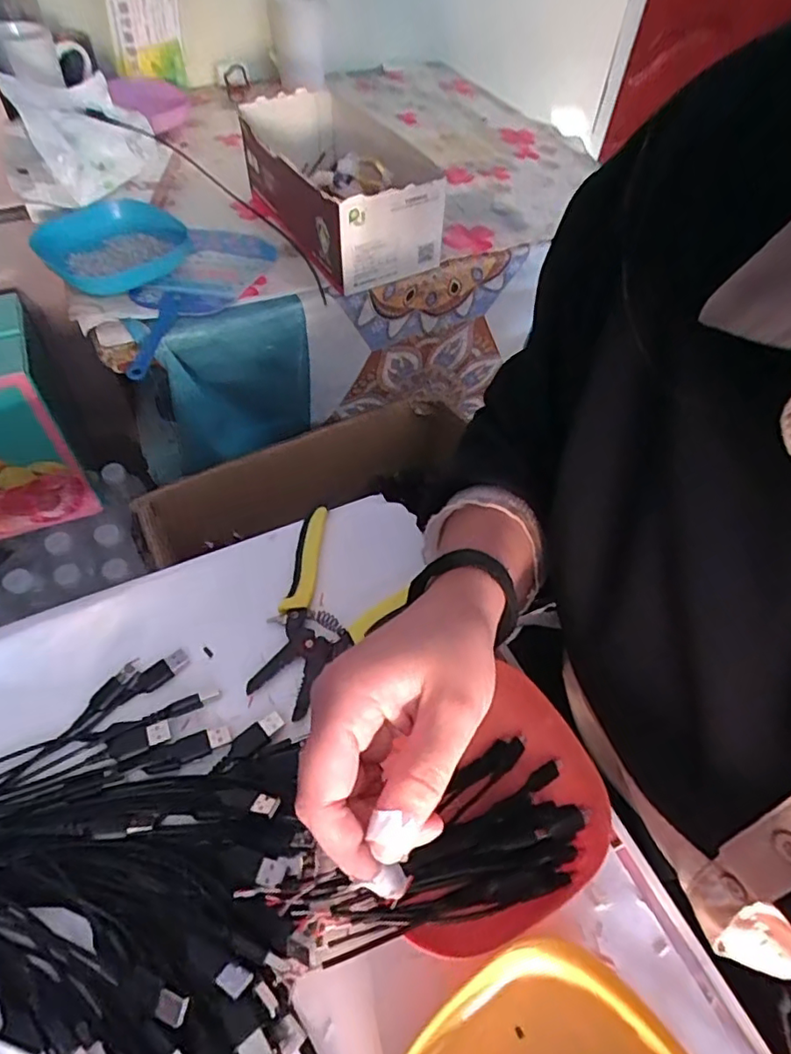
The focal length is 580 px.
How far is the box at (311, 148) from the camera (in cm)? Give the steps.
Edges: (273, 96), (424, 272)
True size ≈ 26.2 cm
Apparent size = √((424 − 273)² + (272 − 96)²) = 232 px
Distance from the camera = focal length × true size / apparent size = 580 × 26.2 / 232 = 65.5 cm
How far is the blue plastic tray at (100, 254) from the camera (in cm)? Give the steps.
Edges: (49, 270), (185, 226)
True size ≈ 15.0 cm
Apparent size = √((185 − 49)² + (270 − 226)²) = 143 px
Distance from the camera = focal length × true size / apparent size = 580 × 15.0 / 143 = 60.8 cm
